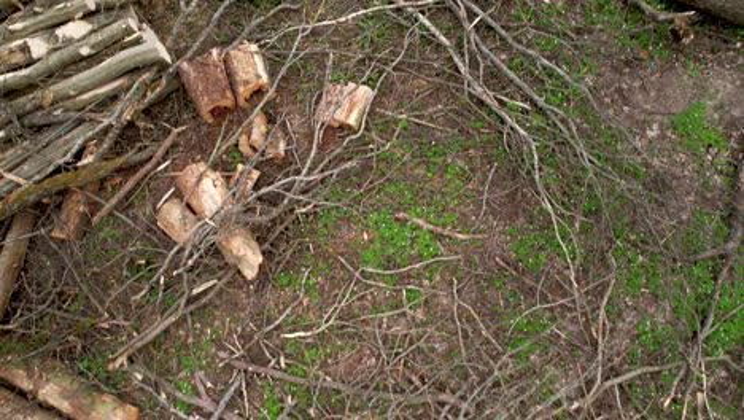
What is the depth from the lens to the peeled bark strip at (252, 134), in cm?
381.6
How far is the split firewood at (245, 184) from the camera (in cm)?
367.8
